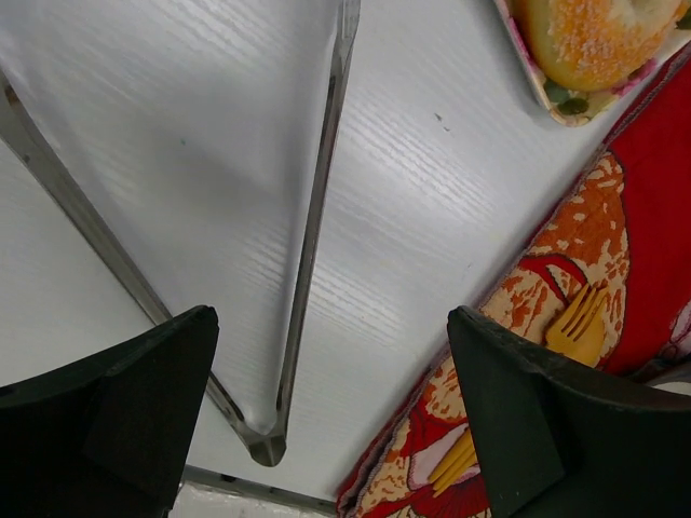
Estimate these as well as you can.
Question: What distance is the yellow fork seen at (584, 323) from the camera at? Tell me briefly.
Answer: 10.6 inches.

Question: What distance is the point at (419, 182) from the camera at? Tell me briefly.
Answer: 8.7 inches.

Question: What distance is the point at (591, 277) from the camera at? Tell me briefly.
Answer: 10.8 inches.

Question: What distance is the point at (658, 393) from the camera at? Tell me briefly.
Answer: 2.8 inches.

